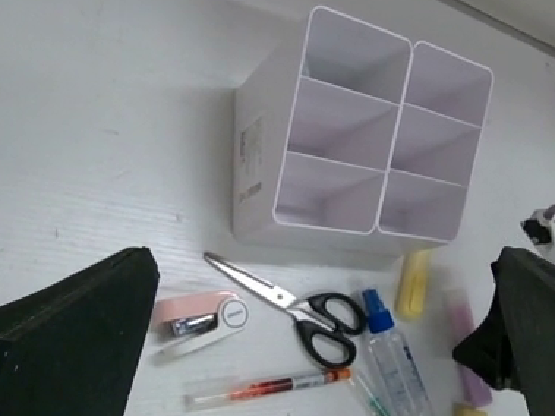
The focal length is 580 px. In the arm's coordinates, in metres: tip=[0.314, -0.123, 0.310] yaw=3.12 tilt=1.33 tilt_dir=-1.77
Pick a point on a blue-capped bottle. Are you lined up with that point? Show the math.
Blue-capped bottle: at (404, 390)
Going straight down, the gripper lands at: (78, 361)
Error right in the image ≈ 0.267 m
Error up in the image ≈ -0.011 m
Image right, in the arm's axes = (cos(yaw), sin(yaw)) = (cos(3.12), sin(3.12)) = (-1.000, 0.022)
Image up, in the arm's axes = (-sin(yaw), cos(yaw)) = (-0.022, -1.000)
Move = error right × image right + error up × image up = 0.267 × (-1.000, 0.022) + (-0.011) × (-0.022, -1.000) = (-0.267, 0.017) m
Target = tip + move = (0.314, -0.123) + (-0.267, 0.017) = (0.047, -0.106) m
Length of the move = √((-0.267)² + 0.017²) = 0.268 m
Lined up (within 0.02 m)? 0.268 ≥ 0.02, so no
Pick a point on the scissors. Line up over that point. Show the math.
Scissors: at (317, 321)
Going straight down, the gripper lands at: (78, 361)
Error right in the image ≈ 0.184 m
Error up in the image ≈ 0.043 m
Image right, in the arm's axes = (cos(yaw), sin(yaw)) = (cos(3.12), sin(3.12)) = (-1.000, 0.022)
Image up, in the arm's axes = (-sin(yaw), cos(yaw)) = (-0.022, -1.000)
Move = error right × image right + error up × image up = 0.184 × (-1.000, 0.022) + 0.043 × (-0.022, -1.000) = (-0.185, -0.039) m
Target = tip + move = (0.314, -0.123) + (-0.185, -0.039) = (0.129, -0.162) m
Length of the move = √((-0.185)² + (-0.039)²) = 0.189 m
Lined up already (within 0.02 m)? 0.189 ≥ 0.02, so no
